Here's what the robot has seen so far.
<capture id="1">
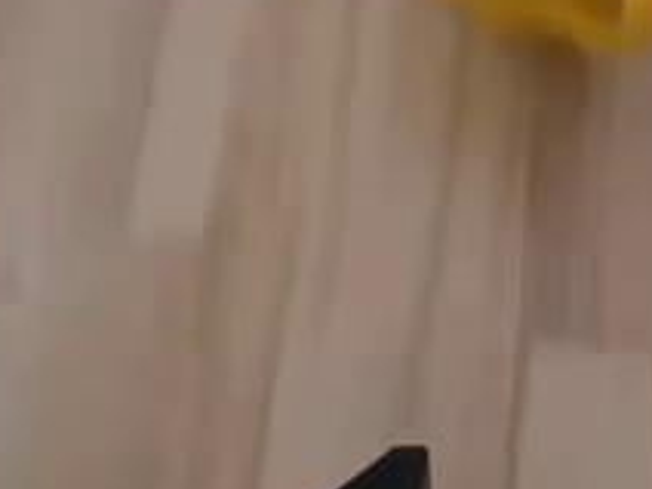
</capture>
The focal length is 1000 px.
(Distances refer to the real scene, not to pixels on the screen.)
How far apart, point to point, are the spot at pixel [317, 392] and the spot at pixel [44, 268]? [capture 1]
8.1 centimetres

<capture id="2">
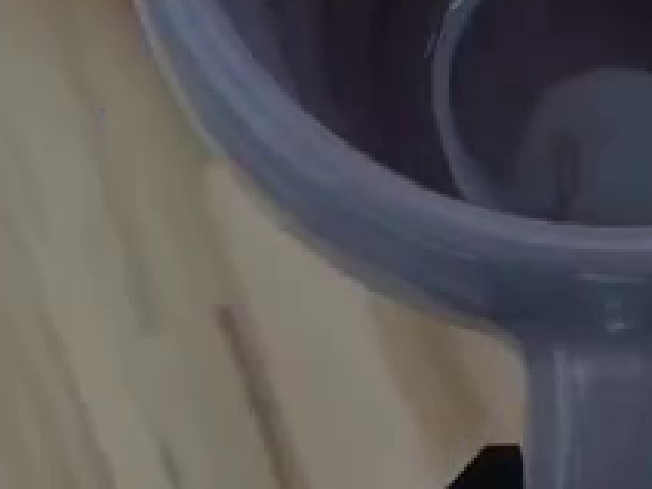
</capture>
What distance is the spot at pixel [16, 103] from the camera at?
39.8 centimetres

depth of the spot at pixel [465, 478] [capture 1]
27.1 centimetres

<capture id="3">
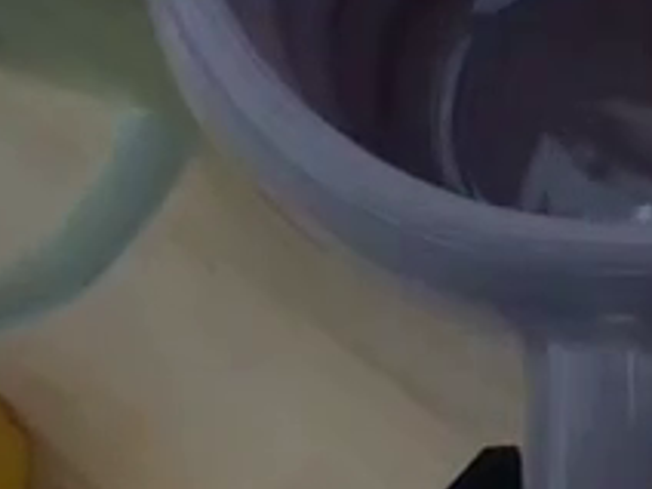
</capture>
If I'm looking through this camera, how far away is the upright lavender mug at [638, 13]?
14.6 centimetres

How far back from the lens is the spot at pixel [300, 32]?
11.7 centimetres

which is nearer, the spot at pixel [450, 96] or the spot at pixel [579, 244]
the spot at pixel [579, 244]

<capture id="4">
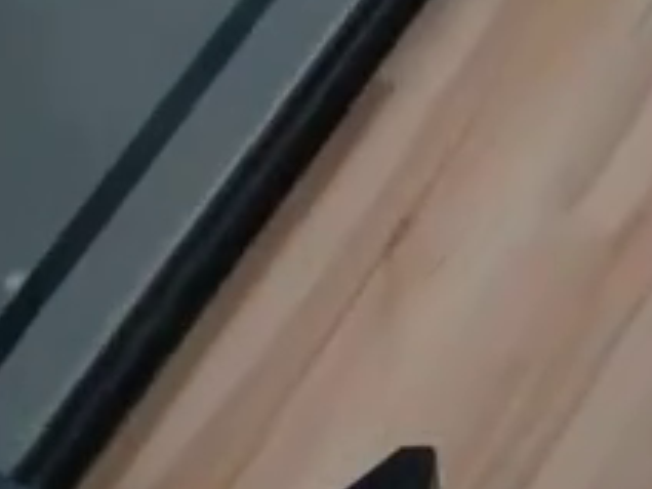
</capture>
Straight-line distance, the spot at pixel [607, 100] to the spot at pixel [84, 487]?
28.3 centimetres

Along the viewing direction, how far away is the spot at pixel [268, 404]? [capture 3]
36.0 centimetres

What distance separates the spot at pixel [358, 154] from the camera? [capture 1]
30.1 centimetres

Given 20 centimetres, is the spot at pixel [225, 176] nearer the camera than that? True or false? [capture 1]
false

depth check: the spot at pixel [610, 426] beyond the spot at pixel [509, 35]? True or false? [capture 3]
false

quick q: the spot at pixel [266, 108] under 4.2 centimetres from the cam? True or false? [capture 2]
false

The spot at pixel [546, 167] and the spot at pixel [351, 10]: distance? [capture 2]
3.8 centimetres

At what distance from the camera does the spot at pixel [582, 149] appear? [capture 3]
14.7 centimetres

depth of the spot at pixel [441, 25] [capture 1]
31.6 centimetres

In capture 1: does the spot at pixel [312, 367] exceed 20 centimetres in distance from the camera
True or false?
true

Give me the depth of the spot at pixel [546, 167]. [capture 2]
14.8 centimetres

